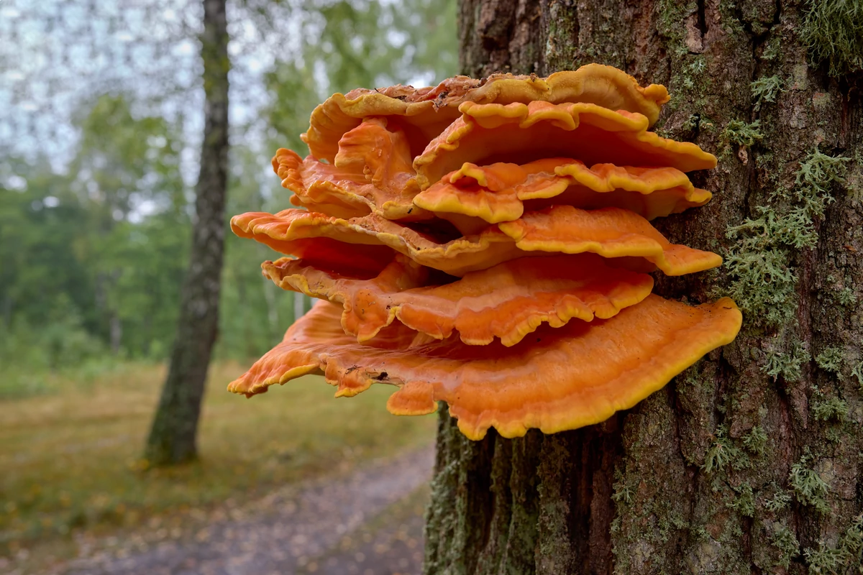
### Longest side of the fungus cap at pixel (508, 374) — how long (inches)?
12.6

